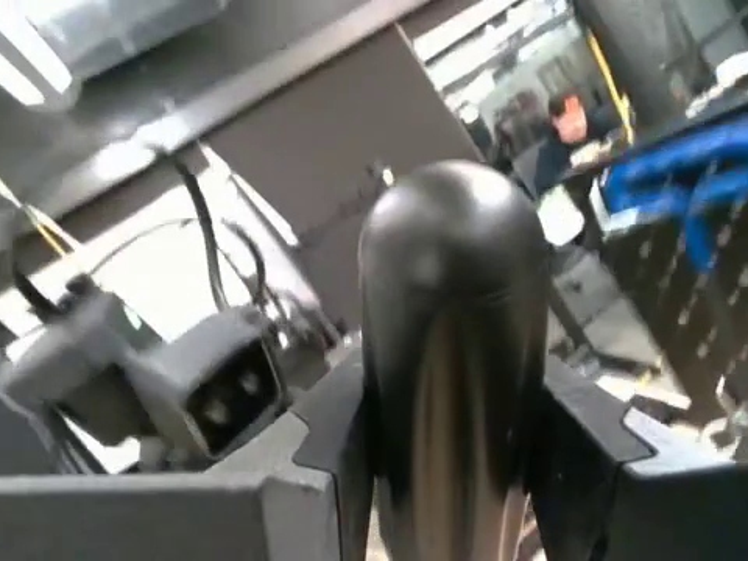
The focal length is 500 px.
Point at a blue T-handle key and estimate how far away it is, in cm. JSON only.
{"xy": [745, 142], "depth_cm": 20.4}
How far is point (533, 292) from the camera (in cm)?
7.3
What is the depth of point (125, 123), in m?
3.027
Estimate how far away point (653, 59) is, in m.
1.694
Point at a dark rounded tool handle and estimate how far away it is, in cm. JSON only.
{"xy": [454, 254], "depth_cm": 6.9}
